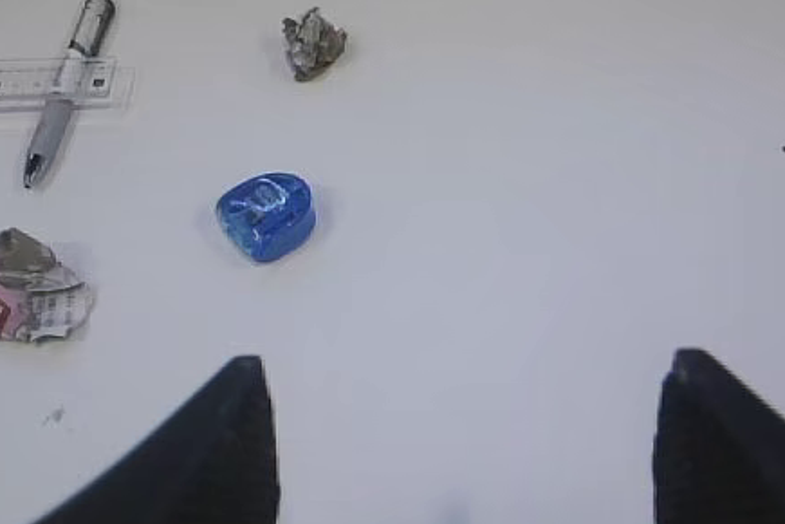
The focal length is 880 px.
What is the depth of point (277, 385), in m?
0.36
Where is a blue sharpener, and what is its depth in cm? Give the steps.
Location: (264, 215)
Edges: (228, 236), (310, 194)
Apparent span = sqrt((310 - 228)^2 + (236 - 194)^2) = 92 px
Actual span ≈ 4.0 cm
Depth = focal length * actual span / apparent span = 880 * 4.0 / 92 = 38.3 cm
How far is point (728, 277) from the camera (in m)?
0.40
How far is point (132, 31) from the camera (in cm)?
48.7
